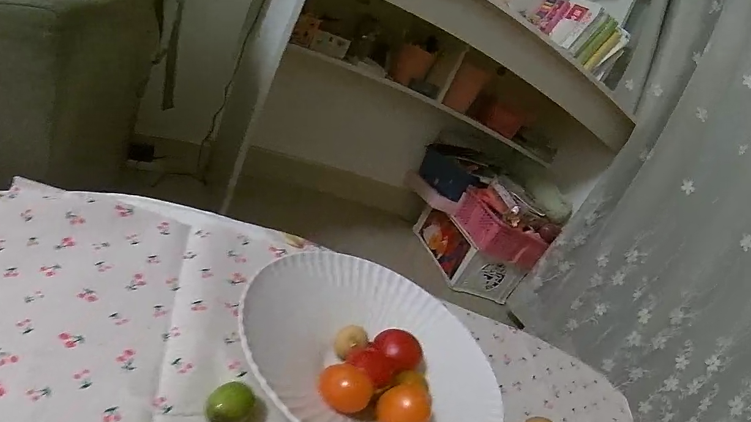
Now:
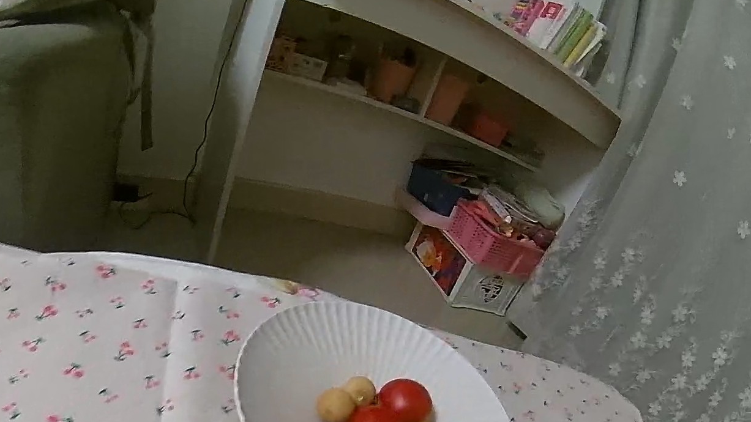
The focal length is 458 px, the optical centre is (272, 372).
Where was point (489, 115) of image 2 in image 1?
[505, 107]
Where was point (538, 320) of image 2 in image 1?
[537, 311]
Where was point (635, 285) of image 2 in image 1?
[636, 285]
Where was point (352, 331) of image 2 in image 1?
[352, 283]
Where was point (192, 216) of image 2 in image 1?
[205, 180]
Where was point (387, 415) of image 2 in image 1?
[380, 359]
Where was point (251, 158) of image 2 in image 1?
[267, 128]
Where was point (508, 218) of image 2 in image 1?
[515, 209]
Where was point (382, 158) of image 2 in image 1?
[397, 140]
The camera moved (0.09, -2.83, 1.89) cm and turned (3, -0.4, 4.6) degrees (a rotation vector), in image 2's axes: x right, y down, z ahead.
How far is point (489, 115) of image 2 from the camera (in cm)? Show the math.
Match in image 1: (505, 107)
Lens distortion: too large to triangulate
Estimated depth ≈ 103.1 cm
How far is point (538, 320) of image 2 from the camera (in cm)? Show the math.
Match in image 1: (537, 311)
Lens distortion: too large to triangulate
Estimated depth ≈ 107.3 cm
